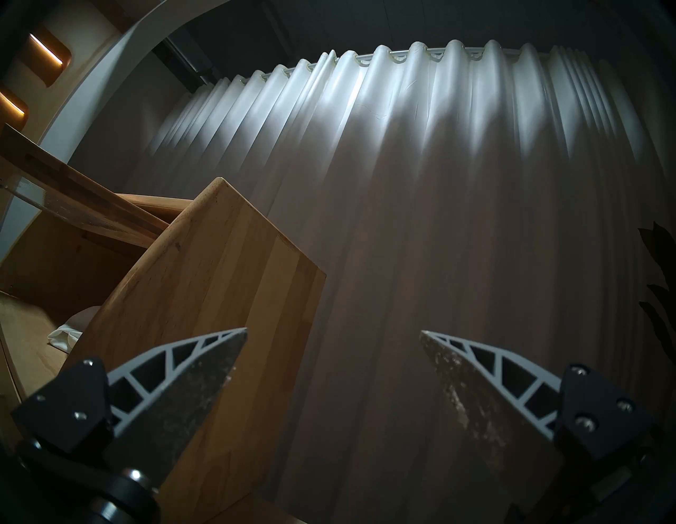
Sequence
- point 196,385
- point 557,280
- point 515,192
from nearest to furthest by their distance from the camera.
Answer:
point 196,385
point 557,280
point 515,192

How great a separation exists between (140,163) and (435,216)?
256.1 cm

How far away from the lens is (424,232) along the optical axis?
100.3 centimetres

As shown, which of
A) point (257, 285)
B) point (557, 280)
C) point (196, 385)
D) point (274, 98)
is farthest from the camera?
point (274, 98)

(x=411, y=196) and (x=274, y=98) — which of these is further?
(x=274, y=98)

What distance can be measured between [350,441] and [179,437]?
92.9cm

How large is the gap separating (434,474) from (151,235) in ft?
3.067

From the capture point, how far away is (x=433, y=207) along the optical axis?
103.0 cm

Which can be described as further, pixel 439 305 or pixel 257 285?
pixel 439 305

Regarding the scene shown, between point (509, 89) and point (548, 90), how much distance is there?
0.679 ft

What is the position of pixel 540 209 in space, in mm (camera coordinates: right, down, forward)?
(775, -190, 867)

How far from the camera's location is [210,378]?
8.3 cm

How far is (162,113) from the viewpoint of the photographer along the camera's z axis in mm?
2303

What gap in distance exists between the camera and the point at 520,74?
1130 millimetres

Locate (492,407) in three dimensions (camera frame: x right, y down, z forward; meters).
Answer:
(0.044, 0.041, 0.064)

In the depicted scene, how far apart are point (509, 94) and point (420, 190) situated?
0.721 metres

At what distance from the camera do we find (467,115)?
3.836 ft

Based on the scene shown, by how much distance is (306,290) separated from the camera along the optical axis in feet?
1.354

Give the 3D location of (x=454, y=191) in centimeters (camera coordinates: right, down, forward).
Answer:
(49.8, -28.6, 103.5)

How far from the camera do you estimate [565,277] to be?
75.7 centimetres

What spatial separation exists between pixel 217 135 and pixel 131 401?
2.123 meters

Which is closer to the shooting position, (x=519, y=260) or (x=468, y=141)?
(x=519, y=260)

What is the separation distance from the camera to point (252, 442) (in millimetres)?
325
